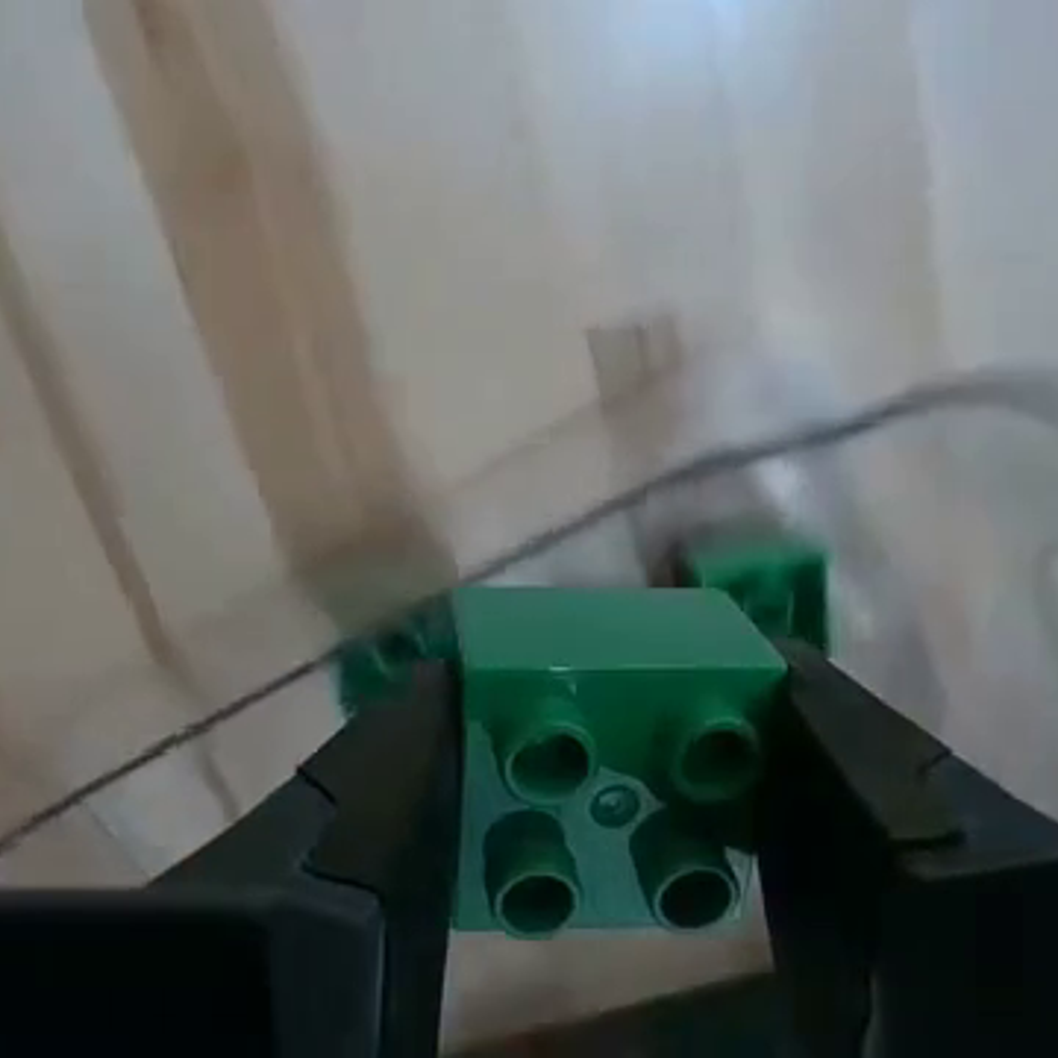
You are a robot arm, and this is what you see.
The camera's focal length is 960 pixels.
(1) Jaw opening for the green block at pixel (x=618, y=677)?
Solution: 2.7cm.
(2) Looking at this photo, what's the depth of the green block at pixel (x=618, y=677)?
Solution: 8.8cm.
